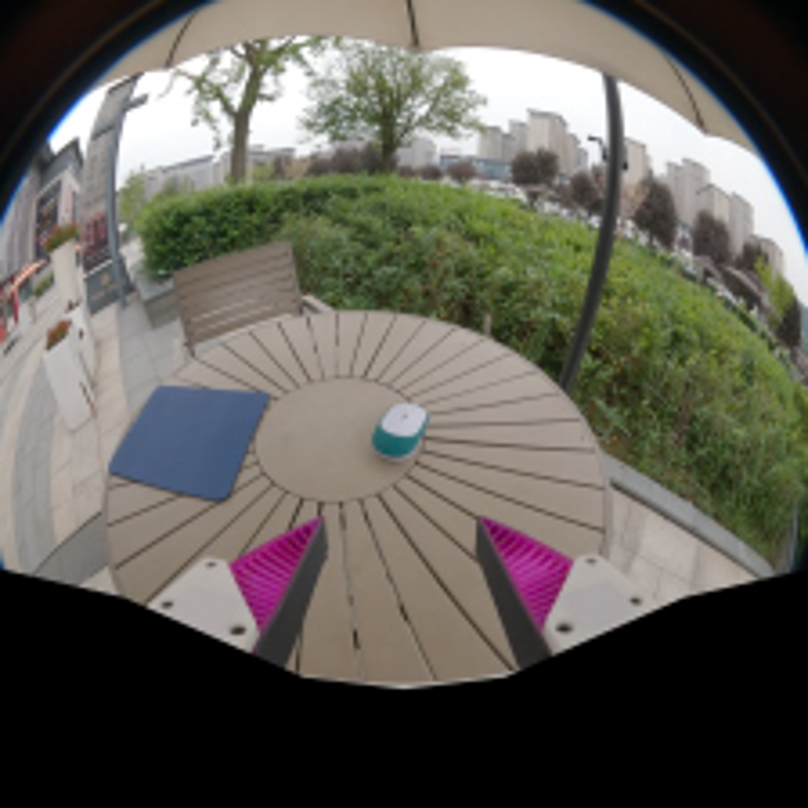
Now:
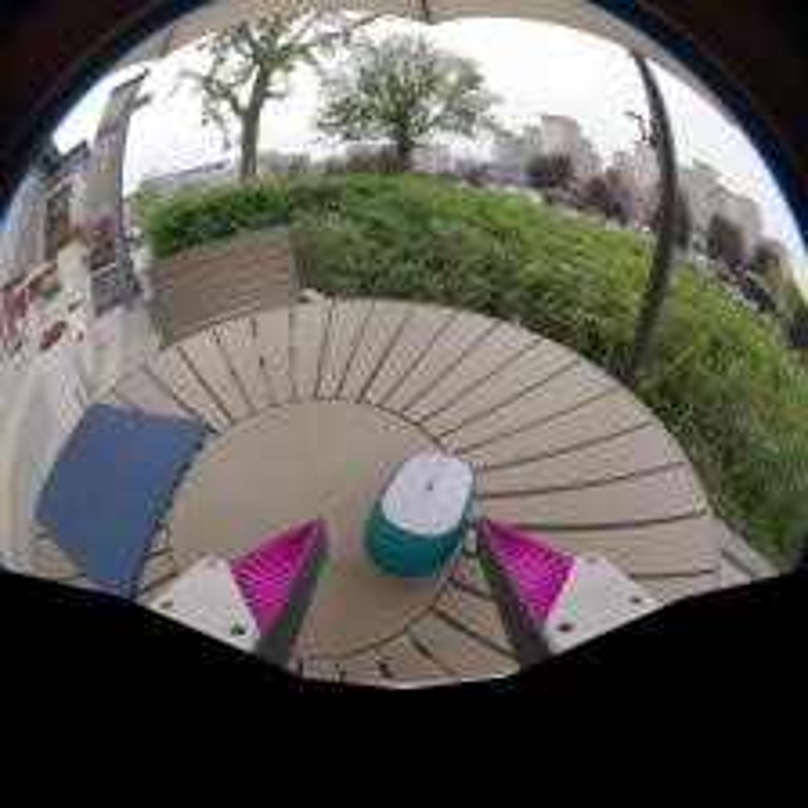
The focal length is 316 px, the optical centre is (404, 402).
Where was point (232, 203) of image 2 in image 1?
[225, 206]
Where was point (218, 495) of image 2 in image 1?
[285, 430]
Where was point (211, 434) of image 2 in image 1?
[271, 403]
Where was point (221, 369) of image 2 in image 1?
[266, 360]
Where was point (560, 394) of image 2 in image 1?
[490, 374]
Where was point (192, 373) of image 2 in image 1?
[244, 362]
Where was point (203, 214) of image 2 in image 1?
[197, 216]
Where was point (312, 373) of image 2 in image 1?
[331, 362]
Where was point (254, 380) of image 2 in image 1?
[292, 366]
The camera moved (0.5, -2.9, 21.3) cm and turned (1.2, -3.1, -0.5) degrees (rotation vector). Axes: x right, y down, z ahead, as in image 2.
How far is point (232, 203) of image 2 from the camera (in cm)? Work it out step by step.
Same point in image 1: (225, 206)
Lens distortion: too large to triangulate
Depth by eye ≈ 228.0 cm
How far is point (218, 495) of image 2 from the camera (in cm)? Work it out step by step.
Same point in image 1: (285, 430)
Lens distortion: too large to triangulate
Depth by eye ≈ 21.3 cm
